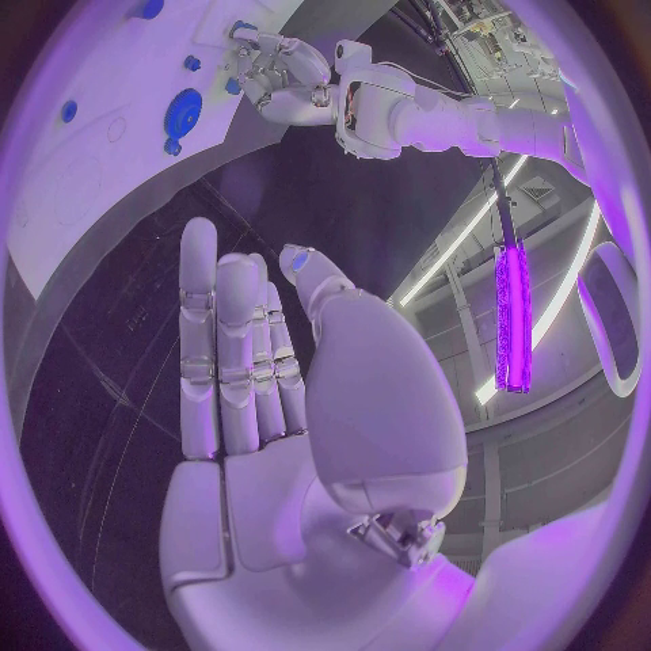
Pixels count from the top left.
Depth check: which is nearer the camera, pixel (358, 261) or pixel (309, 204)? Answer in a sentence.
Comparing pixel (358, 261) with pixel (309, 204), the nearer to the camera is pixel (309, 204).
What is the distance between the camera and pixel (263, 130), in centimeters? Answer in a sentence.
The camera is separated from pixel (263, 130) by 40.6 cm.
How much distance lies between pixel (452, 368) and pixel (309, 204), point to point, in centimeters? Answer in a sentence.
As the crow flies, pixel (452, 368) to pixel (309, 204) is 259.8 cm.
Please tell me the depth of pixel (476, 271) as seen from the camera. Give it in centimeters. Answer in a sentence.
From where the picture was taken, pixel (476, 271) is about 222.3 cm away.
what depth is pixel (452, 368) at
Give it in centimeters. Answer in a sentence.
Relative to the camera, pixel (452, 368) sits at a depth of 223.5 cm.
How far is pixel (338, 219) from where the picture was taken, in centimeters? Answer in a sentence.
The scene depth at pixel (338, 219) is 100.3 cm.
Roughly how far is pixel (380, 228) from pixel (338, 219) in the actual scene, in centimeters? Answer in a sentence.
Taking depth into account, pixel (380, 228) and pixel (338, 219) are 28.9 cm apart.
